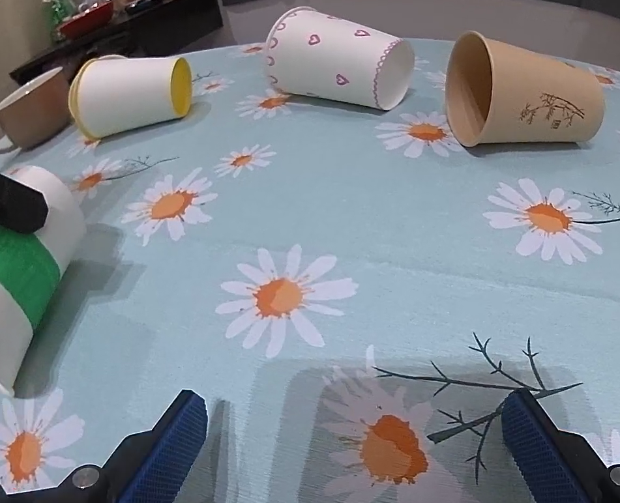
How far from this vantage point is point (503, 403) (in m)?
0.11

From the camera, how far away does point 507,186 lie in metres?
0.19

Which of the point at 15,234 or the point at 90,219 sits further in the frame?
the point at 90,219

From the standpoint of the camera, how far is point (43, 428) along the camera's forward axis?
128mm

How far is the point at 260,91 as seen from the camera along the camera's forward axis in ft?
1.08

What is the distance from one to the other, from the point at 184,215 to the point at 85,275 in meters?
0.06

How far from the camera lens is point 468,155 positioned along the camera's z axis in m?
0.21

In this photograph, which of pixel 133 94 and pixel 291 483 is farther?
pixel 133 94

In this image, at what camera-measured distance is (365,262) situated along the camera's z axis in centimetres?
16.5

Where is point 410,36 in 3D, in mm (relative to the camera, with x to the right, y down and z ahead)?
(227, -524, 845)

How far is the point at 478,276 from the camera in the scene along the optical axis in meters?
0.15

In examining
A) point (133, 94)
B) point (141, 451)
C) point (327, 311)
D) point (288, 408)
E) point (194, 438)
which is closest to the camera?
point (141, 451)

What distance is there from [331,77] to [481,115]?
101 mm

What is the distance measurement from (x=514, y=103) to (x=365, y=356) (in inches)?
5.89

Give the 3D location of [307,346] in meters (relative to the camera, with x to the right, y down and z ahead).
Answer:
(-0.001, 0.034, 0.140)

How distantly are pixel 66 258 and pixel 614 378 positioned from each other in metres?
0.23

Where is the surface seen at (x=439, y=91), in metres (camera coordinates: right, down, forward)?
(0.098, -0.127, 0.285)

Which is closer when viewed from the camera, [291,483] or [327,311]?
[291,483]

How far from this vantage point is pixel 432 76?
31.0cm

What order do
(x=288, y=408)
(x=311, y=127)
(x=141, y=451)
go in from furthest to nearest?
(x=311, y=127)
(x=288, y=408)
(x=141, y=451)

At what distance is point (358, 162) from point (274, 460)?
0.16 m

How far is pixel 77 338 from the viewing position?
0.16m

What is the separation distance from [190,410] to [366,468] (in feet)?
0.18
